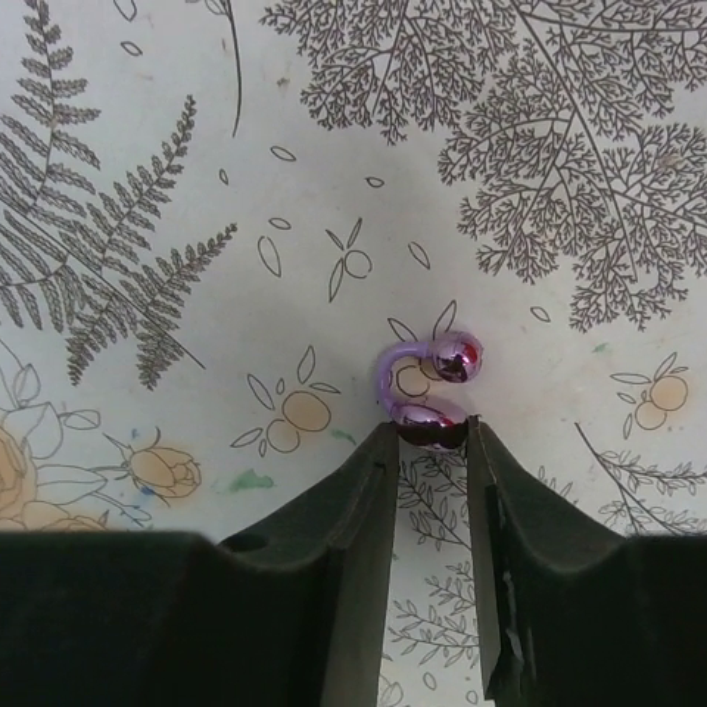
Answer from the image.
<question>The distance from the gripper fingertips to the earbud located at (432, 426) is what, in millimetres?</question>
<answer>2 mm</answer>
